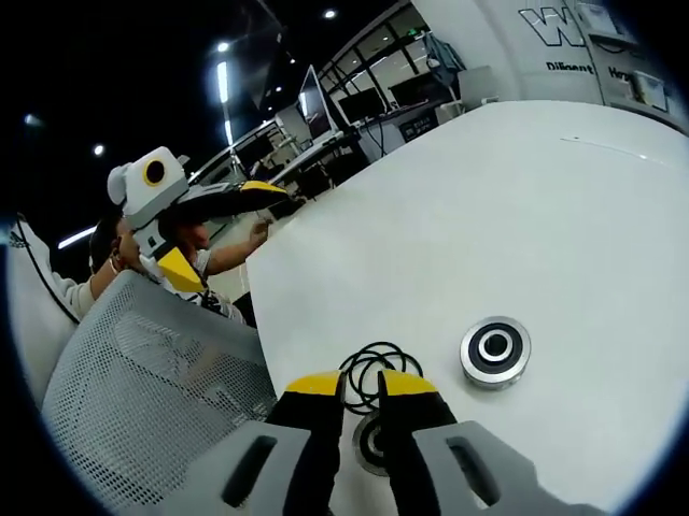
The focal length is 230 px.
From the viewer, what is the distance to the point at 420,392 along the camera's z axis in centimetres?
8.1

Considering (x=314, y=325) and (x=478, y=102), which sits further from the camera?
(x=478, y=102)

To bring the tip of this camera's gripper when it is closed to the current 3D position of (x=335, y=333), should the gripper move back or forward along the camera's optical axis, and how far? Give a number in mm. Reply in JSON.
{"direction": "forward", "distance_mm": 67}

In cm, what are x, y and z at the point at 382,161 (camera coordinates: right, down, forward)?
(7.6, -27.7, 56.3)

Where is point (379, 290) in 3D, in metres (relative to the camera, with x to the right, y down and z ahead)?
(0.023, 0.023, 0.206)

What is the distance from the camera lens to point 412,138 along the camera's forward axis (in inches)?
74.16

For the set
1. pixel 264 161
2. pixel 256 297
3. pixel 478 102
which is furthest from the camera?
pixel 264 161

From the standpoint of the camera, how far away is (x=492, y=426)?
81 mm

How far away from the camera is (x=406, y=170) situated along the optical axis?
16.47 inches

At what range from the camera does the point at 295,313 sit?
0.24m

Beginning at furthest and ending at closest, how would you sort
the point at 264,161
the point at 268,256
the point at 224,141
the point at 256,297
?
the point at 224,141 → the point at 264,161 → the point at 268,256 → the point at 256,297

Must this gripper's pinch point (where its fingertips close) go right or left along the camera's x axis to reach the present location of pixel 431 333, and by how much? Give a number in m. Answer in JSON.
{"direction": "right", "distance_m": 0.049}

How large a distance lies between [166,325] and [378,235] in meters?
0.27

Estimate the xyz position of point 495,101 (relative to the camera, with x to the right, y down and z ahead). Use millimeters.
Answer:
(1237, -1436, 1319)

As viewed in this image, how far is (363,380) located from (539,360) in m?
0.12

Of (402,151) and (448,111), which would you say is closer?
(402,151)

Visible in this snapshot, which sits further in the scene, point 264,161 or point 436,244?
point 264,161

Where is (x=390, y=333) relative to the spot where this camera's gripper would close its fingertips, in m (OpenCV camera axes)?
(0.023, -0.010, 0.040)

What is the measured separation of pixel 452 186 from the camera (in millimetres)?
285

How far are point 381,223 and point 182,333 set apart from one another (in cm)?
27.9

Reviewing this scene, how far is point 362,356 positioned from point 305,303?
10.9cm

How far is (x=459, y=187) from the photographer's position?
27.5cm

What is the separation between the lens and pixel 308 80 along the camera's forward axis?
21.86 inches

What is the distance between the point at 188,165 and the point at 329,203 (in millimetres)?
5717

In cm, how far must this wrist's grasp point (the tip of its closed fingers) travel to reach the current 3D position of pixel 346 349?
4.9

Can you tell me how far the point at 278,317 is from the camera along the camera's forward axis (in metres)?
0.25

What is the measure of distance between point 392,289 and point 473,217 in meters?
0.12
